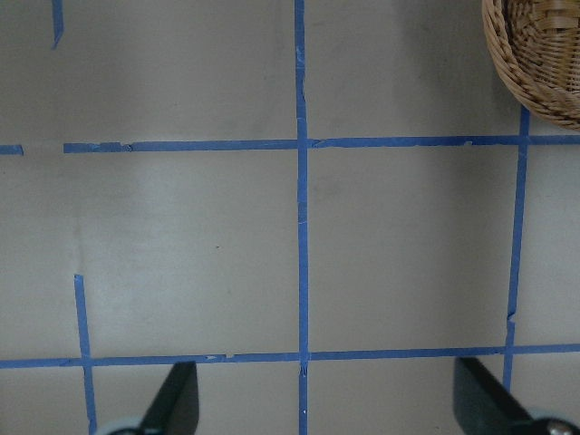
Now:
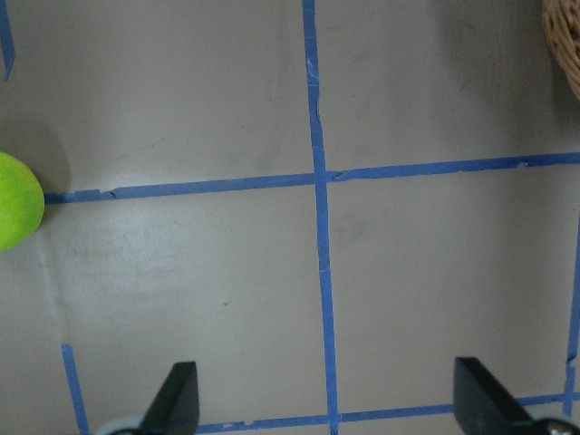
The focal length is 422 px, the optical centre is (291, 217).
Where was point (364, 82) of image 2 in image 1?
[341, 68]
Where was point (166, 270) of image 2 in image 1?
[169, 214]
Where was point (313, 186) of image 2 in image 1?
[296, 150]
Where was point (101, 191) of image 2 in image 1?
[122, 144]
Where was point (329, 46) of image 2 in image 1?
[314, 37]
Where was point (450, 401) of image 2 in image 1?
[406, 348]
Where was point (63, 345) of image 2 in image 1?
[76, 275]
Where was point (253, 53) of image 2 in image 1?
[253, 39]
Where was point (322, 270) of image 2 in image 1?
[300, 222]
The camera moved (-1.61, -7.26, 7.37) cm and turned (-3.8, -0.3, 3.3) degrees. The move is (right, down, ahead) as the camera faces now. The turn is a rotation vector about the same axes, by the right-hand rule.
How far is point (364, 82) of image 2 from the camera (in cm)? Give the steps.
Same point in image 1: (341, 68)
Lens distortion: small
Without the rotation = (341, 68) rotated by (3.8, 0.3, -3.3) degrees = (335, 33)
Parallax in y = 33 - 82 = -49 px
Pixels from centre = 33 - 217 = -184 px
Depth = (focal length · move down - pixels from centre · move ahead) / parallax = (422 · (-7.26) - (-184) · 7.37) / (-49) = (-3063.72 - (-1356.08)) / (-49) = -1707.64 / (-49) = 34.8 cm
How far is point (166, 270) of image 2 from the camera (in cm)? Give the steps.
Same point in image 1: (169, 214)
Lens distortion: small
Without the rotation = (169, 214) rotated by (3.8, 0.3, -3.3) degrees = (170, 193)
Parallax in y = 193 - 270 = -77 px
Pixels from centre = 193 - 217 = -24 px
Depth = (focal length · move down - pixels from centre · move ahead) / parallax = (422 · (-7.26) - (-24) · 7.37) / (-77) = (-3063.72 - (-176.88)) / (-77) = -2886.84 / (-77) = 37.5 cm
